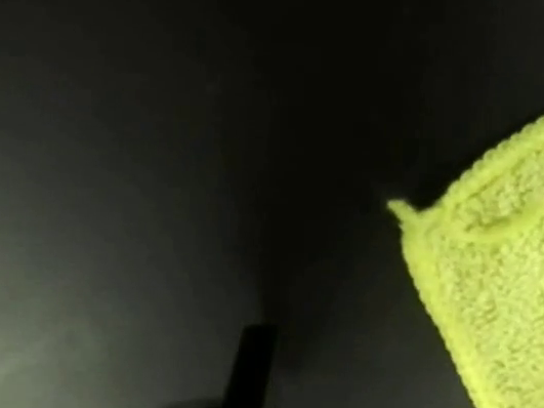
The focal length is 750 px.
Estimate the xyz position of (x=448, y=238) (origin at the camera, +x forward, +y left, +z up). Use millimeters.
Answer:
(156, -37, -7)

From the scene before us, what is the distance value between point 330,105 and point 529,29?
0.041 m

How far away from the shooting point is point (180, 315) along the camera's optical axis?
164 millimetres

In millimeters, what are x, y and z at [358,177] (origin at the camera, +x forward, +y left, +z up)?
(154, -18, 5)

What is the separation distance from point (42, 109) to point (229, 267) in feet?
0.158

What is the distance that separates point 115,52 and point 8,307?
5.9cm

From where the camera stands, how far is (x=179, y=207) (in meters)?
0.157

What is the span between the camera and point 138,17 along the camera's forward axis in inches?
5.80

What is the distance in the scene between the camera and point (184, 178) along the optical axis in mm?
155

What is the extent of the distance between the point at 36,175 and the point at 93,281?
25 mm

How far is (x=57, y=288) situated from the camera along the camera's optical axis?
0.163 metres

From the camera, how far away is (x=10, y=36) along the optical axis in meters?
0.150

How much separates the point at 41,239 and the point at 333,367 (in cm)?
6.8

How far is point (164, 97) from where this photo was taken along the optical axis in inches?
5.95

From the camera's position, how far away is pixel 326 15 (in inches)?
5.73

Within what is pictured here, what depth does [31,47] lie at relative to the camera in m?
0.150

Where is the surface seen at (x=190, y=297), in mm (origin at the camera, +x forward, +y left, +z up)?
(162, 17, -20)

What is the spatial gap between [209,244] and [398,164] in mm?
43
